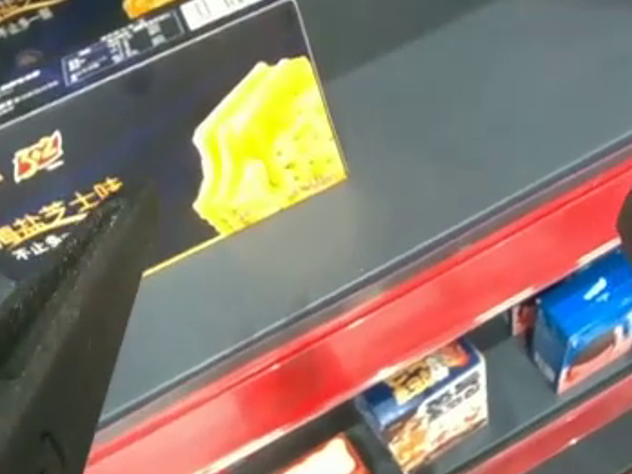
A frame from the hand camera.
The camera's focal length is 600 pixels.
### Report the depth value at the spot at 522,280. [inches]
11.3 inches

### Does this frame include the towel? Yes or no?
no

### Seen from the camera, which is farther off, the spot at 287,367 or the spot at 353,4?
the spot at 353,4

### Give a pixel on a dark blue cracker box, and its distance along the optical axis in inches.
124,160, 9.7 inches

